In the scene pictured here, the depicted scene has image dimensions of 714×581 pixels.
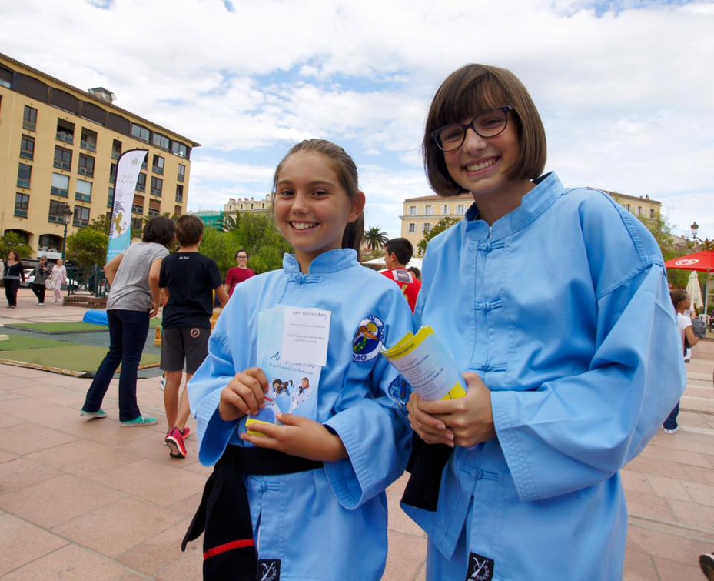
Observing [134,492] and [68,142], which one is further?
[68,142]

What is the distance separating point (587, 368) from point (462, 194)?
24.6 inches

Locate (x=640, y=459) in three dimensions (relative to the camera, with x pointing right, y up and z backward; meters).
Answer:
(2.68, -1.59, -4.51)

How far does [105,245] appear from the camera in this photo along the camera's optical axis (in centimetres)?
2662

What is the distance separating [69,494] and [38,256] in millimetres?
47432

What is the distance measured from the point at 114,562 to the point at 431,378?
210cm

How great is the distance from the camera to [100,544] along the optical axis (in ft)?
7.76

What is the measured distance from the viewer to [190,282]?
3916 mm

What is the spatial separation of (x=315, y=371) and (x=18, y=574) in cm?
190

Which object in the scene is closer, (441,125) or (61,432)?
(441,125)

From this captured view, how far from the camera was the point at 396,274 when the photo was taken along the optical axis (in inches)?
193

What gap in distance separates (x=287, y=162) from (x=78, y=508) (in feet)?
8.13

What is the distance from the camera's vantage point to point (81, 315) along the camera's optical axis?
46.3ft

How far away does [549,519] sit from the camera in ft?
3.15

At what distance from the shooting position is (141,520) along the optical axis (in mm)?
2635

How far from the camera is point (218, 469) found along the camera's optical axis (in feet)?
4.41

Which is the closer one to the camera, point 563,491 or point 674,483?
point 563,491

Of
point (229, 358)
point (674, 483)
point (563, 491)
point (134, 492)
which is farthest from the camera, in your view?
point (674, 483)

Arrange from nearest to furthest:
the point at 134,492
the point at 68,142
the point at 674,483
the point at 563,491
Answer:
the point at 563,491
the point at 134,492
the point at 674,483
the point at 68,142

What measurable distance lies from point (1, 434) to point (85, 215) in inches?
1966

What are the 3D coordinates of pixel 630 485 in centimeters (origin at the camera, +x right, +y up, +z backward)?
(211, -151, -369)

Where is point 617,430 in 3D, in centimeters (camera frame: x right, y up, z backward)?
(49, -26, -89)

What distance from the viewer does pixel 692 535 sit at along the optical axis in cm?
287
